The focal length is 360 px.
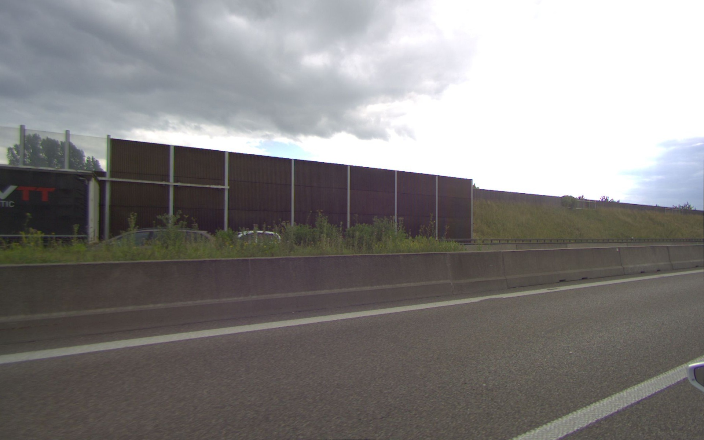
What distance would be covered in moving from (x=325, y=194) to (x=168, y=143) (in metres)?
11.8

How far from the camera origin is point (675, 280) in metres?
10.5

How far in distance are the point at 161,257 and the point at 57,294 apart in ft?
4.32

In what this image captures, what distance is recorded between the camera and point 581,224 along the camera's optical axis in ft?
197

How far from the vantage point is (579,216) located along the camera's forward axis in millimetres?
63358

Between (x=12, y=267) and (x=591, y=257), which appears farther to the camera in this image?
(x=591, y=257)

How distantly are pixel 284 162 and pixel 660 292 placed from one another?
2397 cm

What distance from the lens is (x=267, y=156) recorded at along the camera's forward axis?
89.5 feet

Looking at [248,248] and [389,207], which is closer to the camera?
[248,248]

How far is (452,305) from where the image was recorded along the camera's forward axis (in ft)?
22.7

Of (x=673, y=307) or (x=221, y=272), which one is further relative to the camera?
(x=673, y=307)

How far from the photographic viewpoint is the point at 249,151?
26547 millimetres

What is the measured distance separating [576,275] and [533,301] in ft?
14.5

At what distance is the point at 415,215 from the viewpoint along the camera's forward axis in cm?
3457

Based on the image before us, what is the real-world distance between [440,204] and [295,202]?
15.4 m

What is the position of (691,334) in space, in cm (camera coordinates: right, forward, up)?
(491, 526, -157)

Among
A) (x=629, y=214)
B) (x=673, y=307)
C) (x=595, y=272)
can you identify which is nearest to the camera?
(x=673, y=307)

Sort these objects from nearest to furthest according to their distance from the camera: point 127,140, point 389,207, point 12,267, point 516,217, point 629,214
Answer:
point 12,267, point 127,140, point 389,207, point 516,217, point 629,214

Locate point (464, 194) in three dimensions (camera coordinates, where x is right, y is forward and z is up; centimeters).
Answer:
(1159, 3800, 289)

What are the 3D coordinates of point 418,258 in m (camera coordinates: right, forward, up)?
(1.37, 7.78, -0.74)

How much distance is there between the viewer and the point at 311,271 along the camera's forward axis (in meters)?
6.48

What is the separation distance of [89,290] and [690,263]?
67.5 feet

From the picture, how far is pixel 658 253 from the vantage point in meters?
13.9
